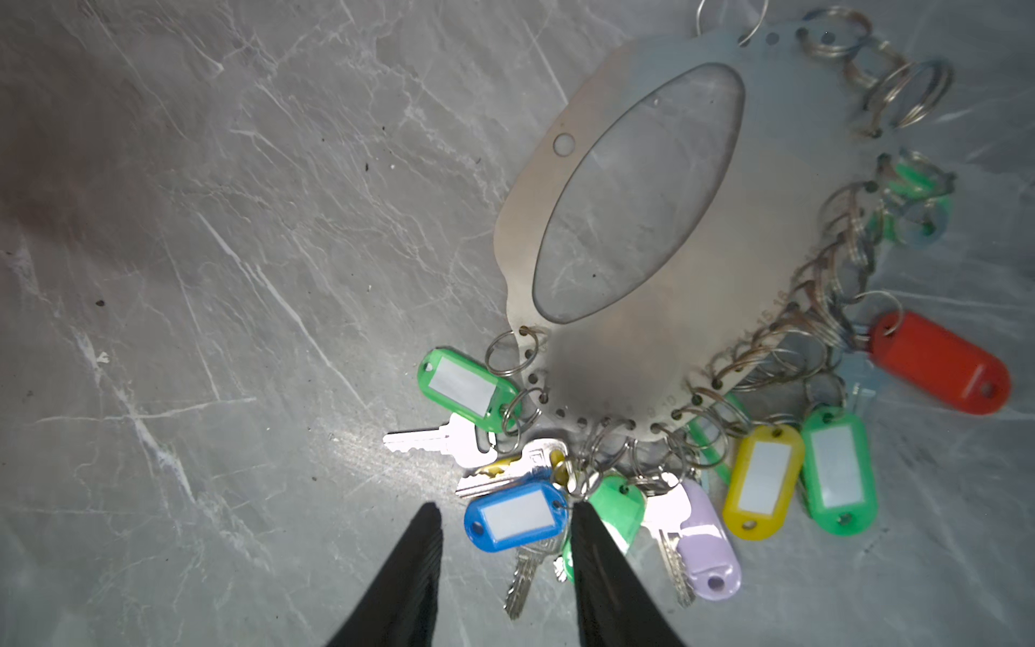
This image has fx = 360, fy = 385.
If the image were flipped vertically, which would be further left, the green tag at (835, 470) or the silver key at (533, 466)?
The silver key
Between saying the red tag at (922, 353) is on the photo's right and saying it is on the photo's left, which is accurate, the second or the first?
The first
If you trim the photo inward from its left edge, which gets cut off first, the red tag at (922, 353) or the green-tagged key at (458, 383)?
The green-tagged key
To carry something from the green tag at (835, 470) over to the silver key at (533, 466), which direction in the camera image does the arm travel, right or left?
Left
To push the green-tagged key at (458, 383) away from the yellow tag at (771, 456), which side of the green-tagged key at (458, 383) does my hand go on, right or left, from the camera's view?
Right
